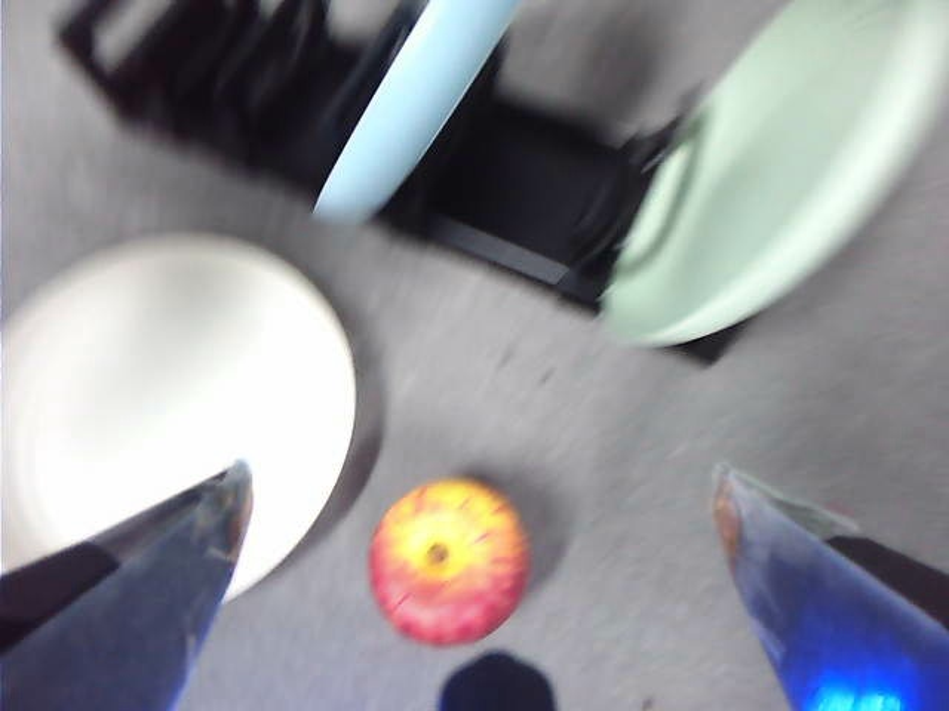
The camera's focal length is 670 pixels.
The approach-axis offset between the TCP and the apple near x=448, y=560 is 11 centimetres.
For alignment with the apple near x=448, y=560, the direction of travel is left.
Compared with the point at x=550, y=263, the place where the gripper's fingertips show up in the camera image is lower.
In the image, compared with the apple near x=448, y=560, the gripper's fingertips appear higher.
